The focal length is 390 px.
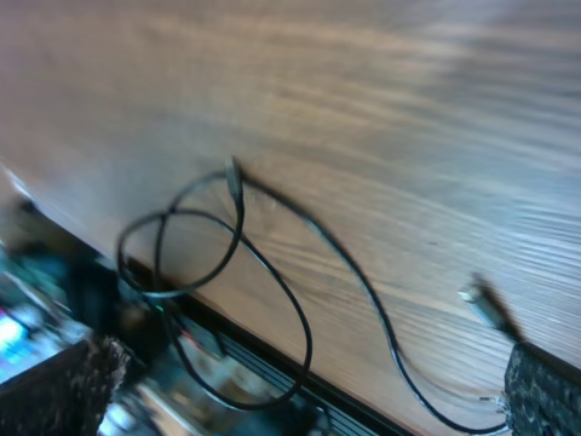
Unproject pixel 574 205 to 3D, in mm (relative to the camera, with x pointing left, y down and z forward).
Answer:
(-121, -5, 159)

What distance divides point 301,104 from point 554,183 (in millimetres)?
137

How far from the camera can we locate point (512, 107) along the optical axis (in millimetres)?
154

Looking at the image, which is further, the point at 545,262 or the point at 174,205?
the point at 174,205

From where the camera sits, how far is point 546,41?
134mm

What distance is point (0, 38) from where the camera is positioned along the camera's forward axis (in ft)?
1.604

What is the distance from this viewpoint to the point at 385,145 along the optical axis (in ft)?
0.680

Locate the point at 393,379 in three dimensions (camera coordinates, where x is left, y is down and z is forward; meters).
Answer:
(-0.092, 0.143, 0.341)

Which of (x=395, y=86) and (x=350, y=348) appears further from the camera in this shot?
(x=350, y=348)

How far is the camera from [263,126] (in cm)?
26.4

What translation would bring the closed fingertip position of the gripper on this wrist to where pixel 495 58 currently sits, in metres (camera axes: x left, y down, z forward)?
(-0.074, -0.097, 0.054)

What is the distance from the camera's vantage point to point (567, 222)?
0.165 metres

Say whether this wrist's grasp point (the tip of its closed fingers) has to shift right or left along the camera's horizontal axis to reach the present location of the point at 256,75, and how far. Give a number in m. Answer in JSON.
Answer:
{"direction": "left", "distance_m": 0.027}

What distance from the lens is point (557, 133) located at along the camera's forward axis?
14.8 centimetres

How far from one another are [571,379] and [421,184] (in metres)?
0.145

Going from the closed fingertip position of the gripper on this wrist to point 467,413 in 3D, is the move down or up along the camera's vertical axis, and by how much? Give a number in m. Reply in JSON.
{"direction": "down", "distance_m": 0.119}

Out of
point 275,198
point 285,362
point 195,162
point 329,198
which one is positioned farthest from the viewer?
point 285,362

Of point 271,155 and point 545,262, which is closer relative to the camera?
point 545,262

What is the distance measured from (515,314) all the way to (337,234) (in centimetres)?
12.2

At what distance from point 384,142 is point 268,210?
0.440 feet

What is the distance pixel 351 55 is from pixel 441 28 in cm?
4.7

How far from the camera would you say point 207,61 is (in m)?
0.264

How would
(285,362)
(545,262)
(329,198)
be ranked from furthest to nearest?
(285,362) > (329,198) > (545,262)

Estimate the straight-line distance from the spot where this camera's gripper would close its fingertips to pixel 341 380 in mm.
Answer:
350

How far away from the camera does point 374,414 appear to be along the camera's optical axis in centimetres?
39.9

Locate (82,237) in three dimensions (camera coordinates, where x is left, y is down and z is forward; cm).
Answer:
(42.4, 4.1, 83.4)

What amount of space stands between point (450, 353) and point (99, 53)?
37.7 cm
